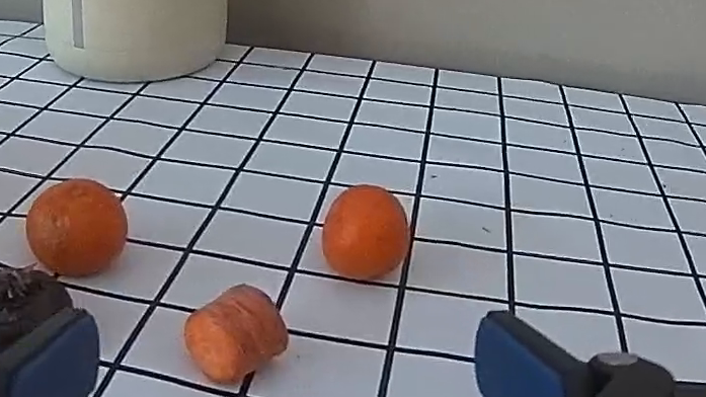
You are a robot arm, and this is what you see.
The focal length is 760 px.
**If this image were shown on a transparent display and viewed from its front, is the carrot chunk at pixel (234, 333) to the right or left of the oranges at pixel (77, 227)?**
Right.

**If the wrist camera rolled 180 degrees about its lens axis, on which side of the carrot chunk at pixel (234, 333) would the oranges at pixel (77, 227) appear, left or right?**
Right.

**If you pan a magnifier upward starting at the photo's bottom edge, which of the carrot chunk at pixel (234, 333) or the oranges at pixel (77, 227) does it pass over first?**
The carrot chunk.

